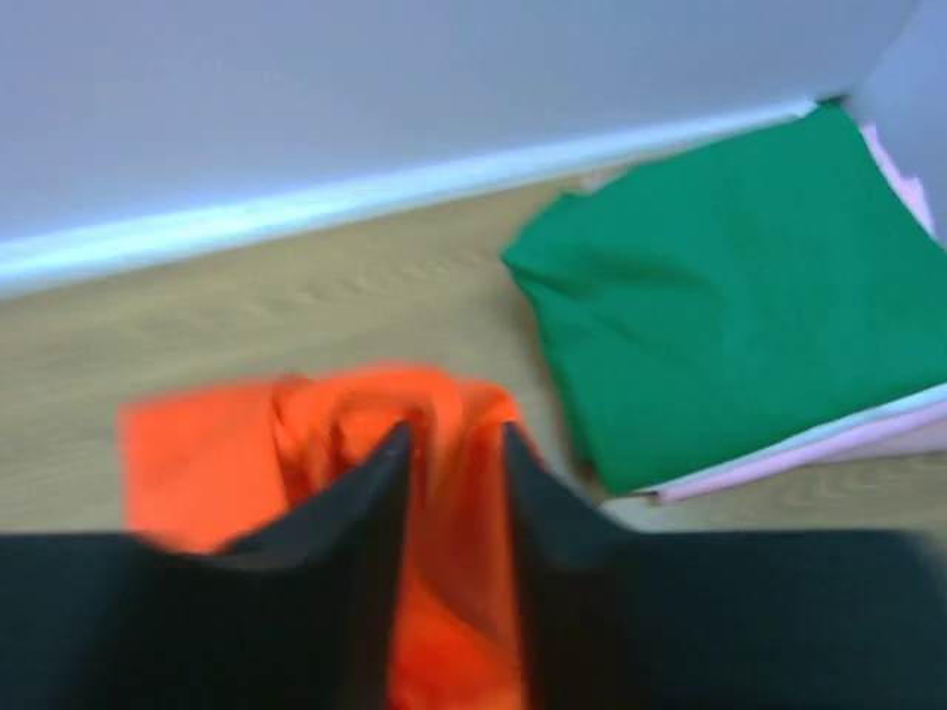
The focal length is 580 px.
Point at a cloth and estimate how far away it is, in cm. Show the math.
Pixel: (737, 299)
Edges: (690, 151), (785, 441)
Span in the image = √((785 - 690)² + (441 - 151)²) = 305 px
Real span ≈ 18.9 cm
Depth = focal length × real span / span in the image = 580 × 18.9 / 305 = 35.9 cm
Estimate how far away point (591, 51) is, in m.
0.412
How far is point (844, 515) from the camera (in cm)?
39.3
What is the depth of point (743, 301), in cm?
34.6
